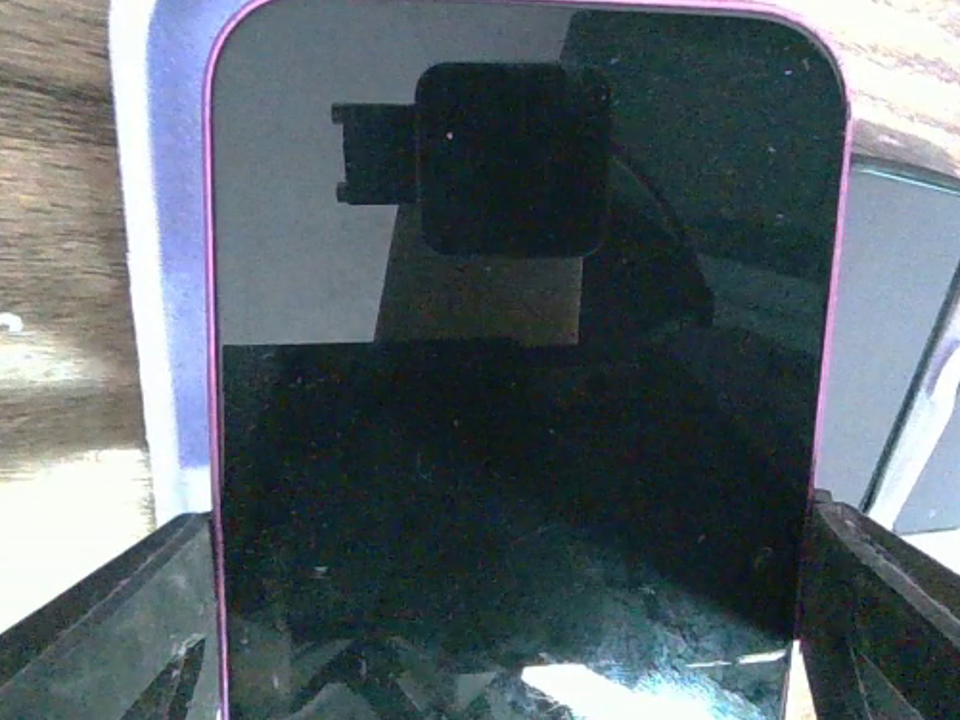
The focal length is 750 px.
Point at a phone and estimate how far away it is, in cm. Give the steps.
Position in the image: (524, 228)
Edge pixels: (211, 357), (822, 357)
Size in pixels = 822 - 211 = 611 px
Physical size ~ 6.9 cm
Distance from the camera = focal length * physical size / size in pixels = 750 * 6.9 / 611 = 8.5 cm
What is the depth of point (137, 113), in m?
0.093
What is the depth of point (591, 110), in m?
0.078
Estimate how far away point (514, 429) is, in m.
0.083
